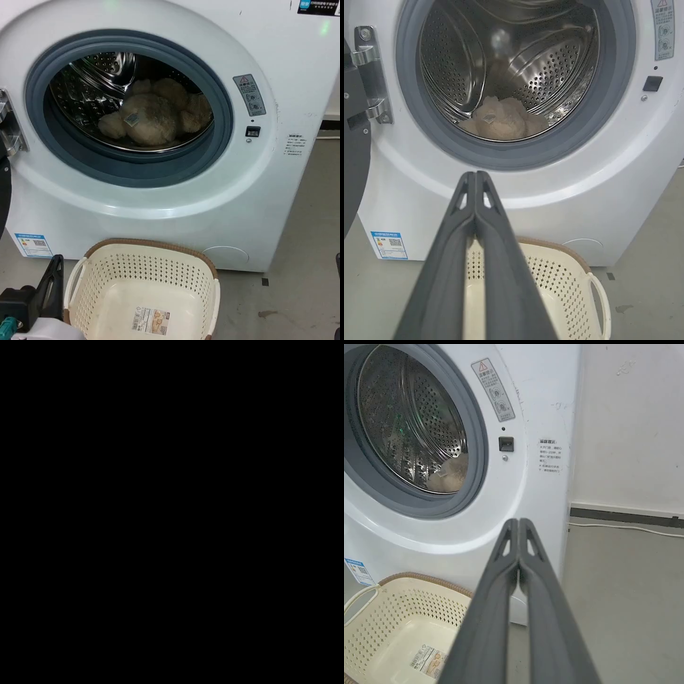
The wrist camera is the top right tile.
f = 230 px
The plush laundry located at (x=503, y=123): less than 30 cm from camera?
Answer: no
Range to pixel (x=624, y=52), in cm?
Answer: 32.8 cm
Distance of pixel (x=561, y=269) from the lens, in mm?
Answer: 522 mm
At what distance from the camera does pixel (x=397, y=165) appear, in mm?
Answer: 390 mm
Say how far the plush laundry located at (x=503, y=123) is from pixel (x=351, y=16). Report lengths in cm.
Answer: 35.2 cm
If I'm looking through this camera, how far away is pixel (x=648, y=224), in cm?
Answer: 79.8 cm
